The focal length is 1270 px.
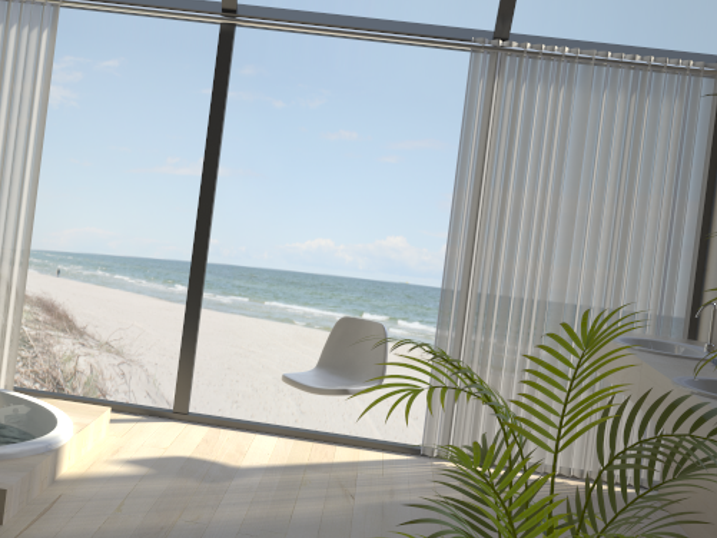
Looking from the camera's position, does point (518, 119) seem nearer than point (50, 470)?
No

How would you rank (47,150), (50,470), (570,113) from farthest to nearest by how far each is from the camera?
(47,150), (570,113), (50,470)

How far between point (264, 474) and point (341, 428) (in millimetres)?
11322

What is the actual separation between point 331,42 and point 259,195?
2227 millimetres

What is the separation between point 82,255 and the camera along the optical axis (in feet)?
53.4

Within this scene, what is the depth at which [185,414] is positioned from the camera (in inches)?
256

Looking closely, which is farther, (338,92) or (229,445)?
(338,92)

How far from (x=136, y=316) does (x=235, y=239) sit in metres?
1.65

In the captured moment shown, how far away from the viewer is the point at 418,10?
16499 millimetres

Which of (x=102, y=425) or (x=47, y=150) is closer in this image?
(x=102, y=425)

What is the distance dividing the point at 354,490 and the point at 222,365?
447 inches

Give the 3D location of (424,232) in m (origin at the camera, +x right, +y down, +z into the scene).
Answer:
(0.85, -0.48, 16.66)

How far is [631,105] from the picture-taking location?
6.26 metres

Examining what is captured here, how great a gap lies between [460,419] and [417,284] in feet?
34.0

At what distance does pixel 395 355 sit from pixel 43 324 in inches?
181

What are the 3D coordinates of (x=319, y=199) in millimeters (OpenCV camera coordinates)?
(-513, -917, 16701)

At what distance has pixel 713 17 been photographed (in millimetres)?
15848

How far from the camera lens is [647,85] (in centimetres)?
621

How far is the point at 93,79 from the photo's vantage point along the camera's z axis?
16082mm

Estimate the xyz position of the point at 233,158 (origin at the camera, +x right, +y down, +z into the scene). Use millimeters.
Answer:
(-1641, -1462, 16589)

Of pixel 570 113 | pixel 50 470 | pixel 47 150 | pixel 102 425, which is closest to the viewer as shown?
pixel 50 470

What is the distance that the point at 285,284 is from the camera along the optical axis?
16.8 meters

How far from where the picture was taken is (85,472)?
17.1 ft
